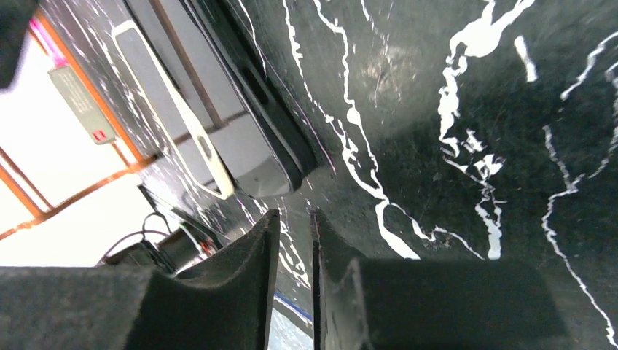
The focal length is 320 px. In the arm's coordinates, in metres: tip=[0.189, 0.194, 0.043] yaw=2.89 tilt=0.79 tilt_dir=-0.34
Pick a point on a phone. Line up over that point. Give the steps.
Phone: at (237, 120)
Where the gripper would land: (336, 181)
Offset right in the picture ~ -0.061 m
Offset up in the picture ~ 0.014 m
Picture right, in the arm's axes = (cos(yaw), sin(yaw)) = (cos(2.89), sin(2.89)) = (-0.969, 0.249)
Picture up, in the arm's axes = (-sin(yaw), cos(yaw)) = (-0.249, -0.969)
Move = offset right * picture right + offset up * picture up = -0.061 * (-0.969, 0.249) + 0.014 * (-0.249, -0.969) = (0.056, -0.029) m
New position = tip + move = (0.189, 0.194) + (0.056, -0.029) = (0.245, 0.165) m
Length of the move = sqrt(0.056**2 + (-0.029)**2) = 0.063 m
Lined up before moving (within 0.02 m)? 0.063 >= 0.02, so no
